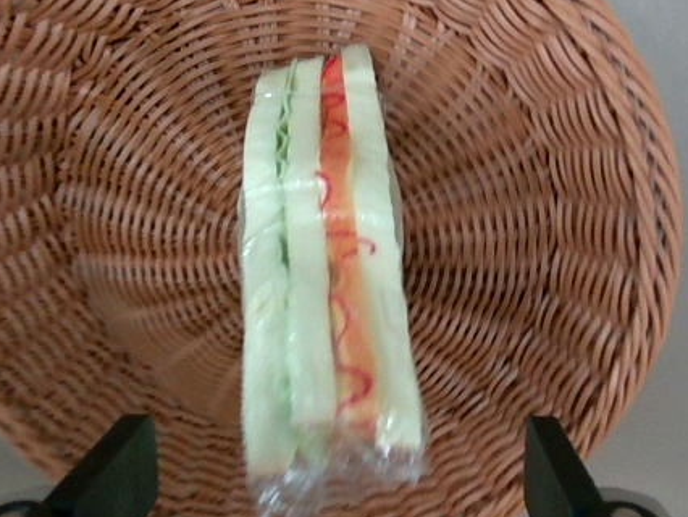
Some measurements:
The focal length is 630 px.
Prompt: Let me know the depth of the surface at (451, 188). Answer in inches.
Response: 10.4 in

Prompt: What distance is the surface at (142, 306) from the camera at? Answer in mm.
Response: 298 mm

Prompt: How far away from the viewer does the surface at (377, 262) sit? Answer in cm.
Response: 19.5 cm

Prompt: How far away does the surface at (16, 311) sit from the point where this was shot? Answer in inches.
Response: 11.2 in

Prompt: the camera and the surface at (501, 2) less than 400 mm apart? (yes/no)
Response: yes

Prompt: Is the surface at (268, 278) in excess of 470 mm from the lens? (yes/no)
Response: no

